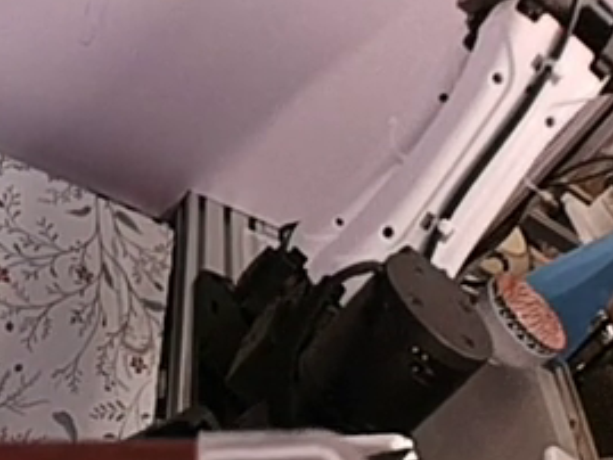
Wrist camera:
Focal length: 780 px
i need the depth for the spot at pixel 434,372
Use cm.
28.2 cm
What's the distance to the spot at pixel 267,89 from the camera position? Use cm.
72.7 cm
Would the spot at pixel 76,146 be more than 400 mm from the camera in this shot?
yes
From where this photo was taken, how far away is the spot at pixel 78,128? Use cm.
72.7 cm
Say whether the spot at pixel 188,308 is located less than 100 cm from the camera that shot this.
yes
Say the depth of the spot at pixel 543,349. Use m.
0.855 m
